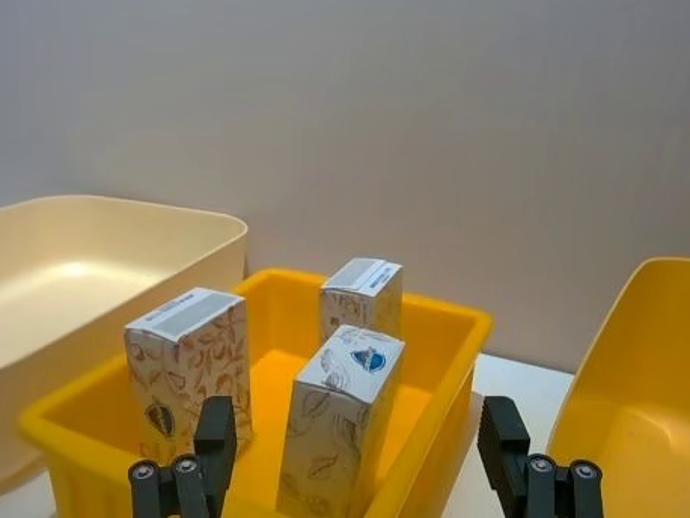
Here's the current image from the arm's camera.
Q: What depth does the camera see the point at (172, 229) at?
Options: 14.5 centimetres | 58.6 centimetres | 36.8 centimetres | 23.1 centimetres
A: 58.6 centimetres
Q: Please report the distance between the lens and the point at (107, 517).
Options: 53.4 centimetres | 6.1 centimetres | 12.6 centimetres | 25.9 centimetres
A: 25.9 centimetres
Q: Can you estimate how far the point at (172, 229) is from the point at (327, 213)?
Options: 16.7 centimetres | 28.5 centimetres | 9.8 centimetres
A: 16.7 centimetres
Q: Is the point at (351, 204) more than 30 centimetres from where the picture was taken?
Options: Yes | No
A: Yes
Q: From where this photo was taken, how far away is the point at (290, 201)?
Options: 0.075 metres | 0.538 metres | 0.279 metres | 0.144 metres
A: 0.538 metres
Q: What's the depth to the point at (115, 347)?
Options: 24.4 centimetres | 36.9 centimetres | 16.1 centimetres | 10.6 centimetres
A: 36.9 centimetres
